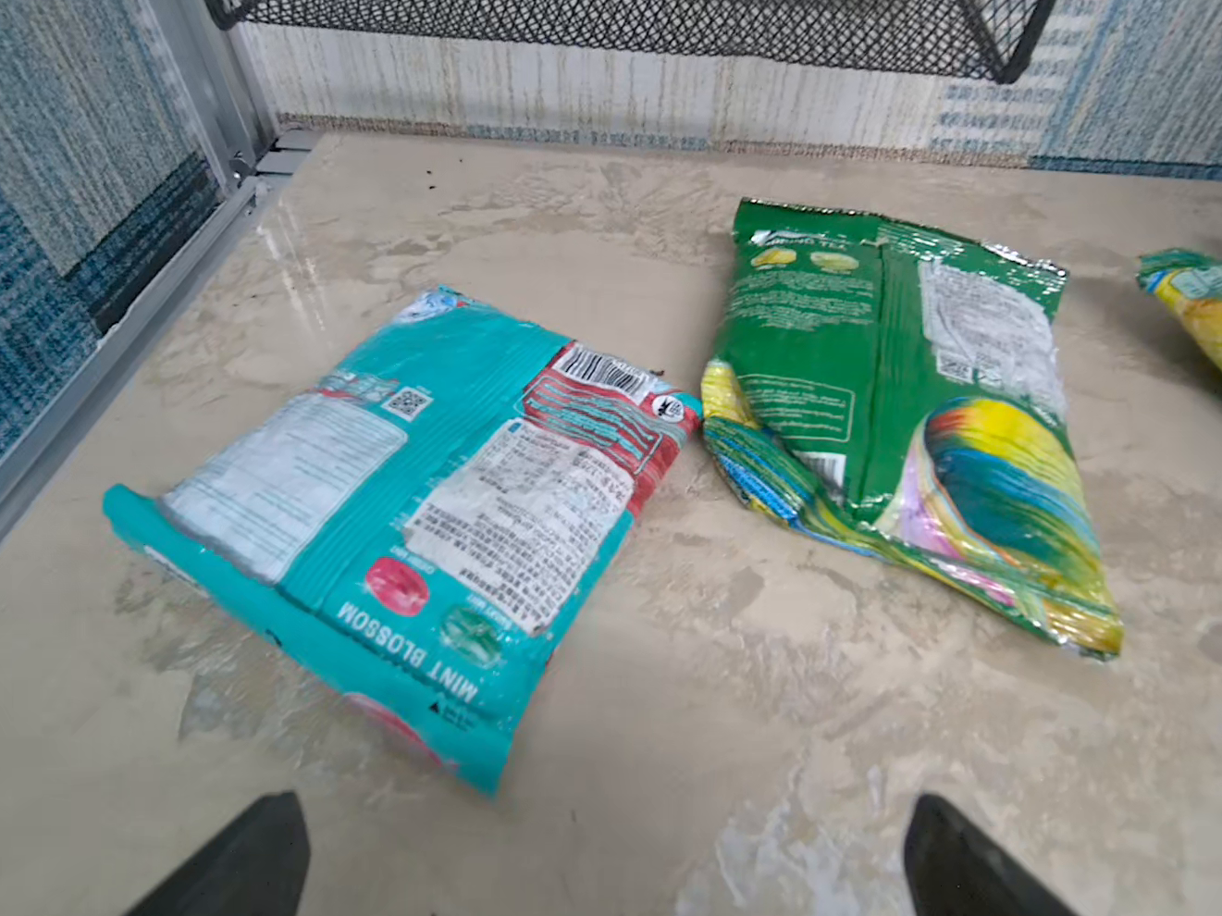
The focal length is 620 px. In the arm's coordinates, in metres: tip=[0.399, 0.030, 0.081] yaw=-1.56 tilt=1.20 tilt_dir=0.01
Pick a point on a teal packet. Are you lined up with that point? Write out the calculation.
Teal packet: pixel (408, 529)
Where the gripper would land, going straight down: (590, 914)
Offset right in the image ≈ -0.050 m
Offset up in the image ≈ 0.080 m
Image right, in the arm's axes = (cos(yaw), sin(yaw)) = (cos(-1.56), sin(-1.56)) = (0.011, -1.000)
Image up, in the arm's axes = (-sin(yaw), cos(yaw)) = (1.000, 0.011)
Move = offset right · image right + offset up · image up = -0.050 · (0.011, -1.000) + 0.080 · (1.000, 0.011) = (0.079, 0.051) m
Target = tip + move = (0.399, 0.030) + (0.079, 0.051) = (0.478, 0.081) m
Length of the move = √(0.079² + 0.051²) = 0.094 m
Lined up (within 0.02 m)? 0.094 ≥ 0.02, so no
